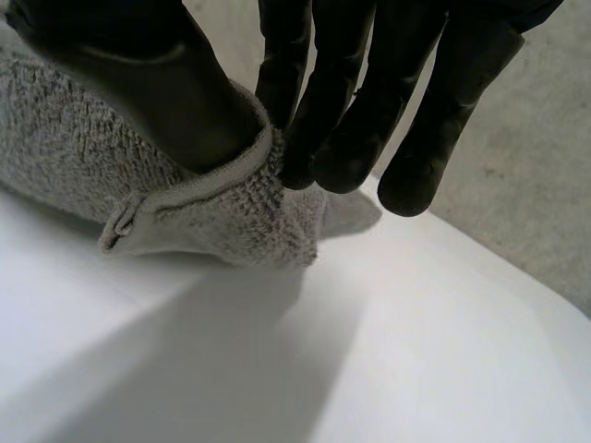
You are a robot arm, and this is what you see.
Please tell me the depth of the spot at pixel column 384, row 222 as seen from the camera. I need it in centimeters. 49.6 cm
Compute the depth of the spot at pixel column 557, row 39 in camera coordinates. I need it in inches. 20.0 in
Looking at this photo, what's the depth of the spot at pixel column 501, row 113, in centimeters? 55.6 cm
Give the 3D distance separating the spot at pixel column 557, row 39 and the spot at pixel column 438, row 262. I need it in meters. 0.365 m
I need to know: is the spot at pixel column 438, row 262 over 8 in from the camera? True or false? true
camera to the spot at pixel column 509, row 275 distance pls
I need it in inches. 21.3 in
